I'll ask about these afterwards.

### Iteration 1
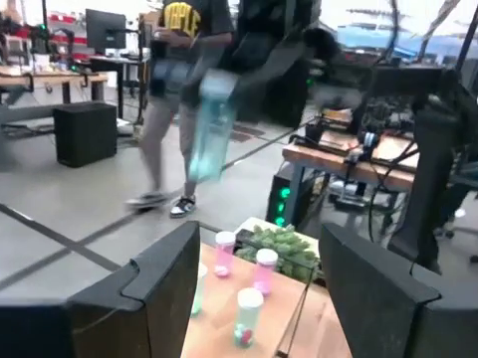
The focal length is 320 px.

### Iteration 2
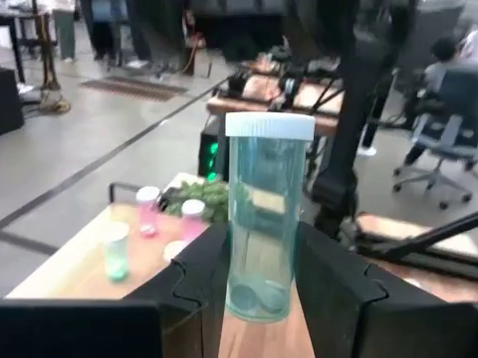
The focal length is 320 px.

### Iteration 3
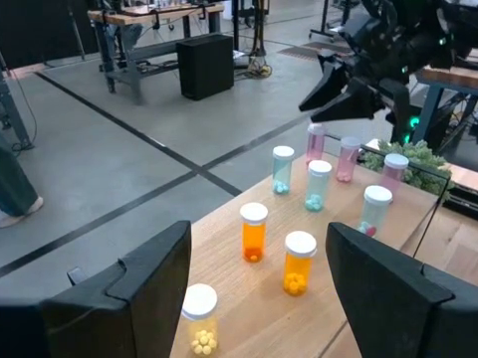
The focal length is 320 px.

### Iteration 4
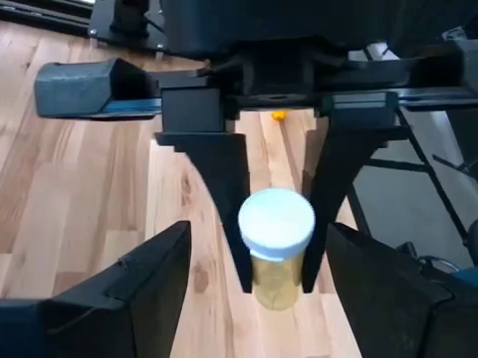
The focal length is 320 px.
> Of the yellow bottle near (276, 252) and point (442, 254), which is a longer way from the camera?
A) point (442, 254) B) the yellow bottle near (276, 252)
A
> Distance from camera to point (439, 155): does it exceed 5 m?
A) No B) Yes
A
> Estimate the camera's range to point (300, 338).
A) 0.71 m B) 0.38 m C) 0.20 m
B
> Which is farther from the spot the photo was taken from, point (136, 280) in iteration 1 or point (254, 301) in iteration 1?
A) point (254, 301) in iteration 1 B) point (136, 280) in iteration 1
A
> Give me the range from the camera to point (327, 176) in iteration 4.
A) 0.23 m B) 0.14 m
B
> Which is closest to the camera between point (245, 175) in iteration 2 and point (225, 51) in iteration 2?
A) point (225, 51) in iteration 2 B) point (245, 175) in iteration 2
B
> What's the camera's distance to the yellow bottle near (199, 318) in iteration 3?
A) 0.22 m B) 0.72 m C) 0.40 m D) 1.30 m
A
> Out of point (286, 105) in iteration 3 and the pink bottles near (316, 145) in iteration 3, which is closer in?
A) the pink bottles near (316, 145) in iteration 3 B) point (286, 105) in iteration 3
A
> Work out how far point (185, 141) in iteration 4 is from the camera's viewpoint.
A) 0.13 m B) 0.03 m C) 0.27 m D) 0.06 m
A
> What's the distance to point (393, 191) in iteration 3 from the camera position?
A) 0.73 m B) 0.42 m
B
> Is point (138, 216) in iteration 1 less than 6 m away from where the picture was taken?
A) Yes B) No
A
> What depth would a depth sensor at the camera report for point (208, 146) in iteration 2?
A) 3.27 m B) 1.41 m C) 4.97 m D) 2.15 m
D
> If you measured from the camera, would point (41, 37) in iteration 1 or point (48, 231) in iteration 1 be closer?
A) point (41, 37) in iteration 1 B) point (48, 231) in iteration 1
B
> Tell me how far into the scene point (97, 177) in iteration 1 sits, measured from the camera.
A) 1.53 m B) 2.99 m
B
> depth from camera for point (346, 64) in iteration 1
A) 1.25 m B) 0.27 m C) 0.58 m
B
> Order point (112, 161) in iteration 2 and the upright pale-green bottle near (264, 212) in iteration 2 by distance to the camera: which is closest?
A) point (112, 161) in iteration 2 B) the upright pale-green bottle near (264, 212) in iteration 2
B
